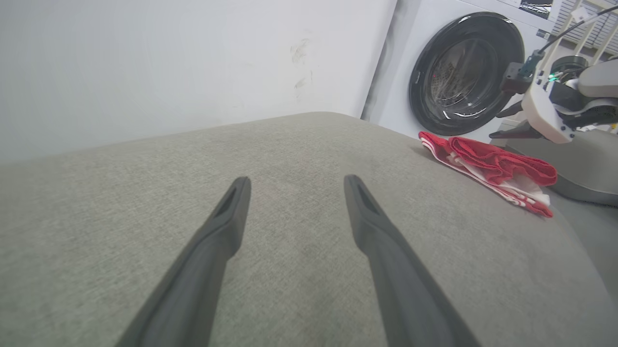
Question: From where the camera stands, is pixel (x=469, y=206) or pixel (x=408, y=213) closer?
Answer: pixel (x=408, y=213)

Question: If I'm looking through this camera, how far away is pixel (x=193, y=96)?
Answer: 19.3 inches

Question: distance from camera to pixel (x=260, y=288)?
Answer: 5.1 inches

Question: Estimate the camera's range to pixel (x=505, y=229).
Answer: 9.5 inches

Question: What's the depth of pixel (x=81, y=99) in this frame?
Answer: 13.8 inches

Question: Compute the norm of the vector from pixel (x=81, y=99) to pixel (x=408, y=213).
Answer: 19.2 inches

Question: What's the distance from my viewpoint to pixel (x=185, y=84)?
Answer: 18.4 inches

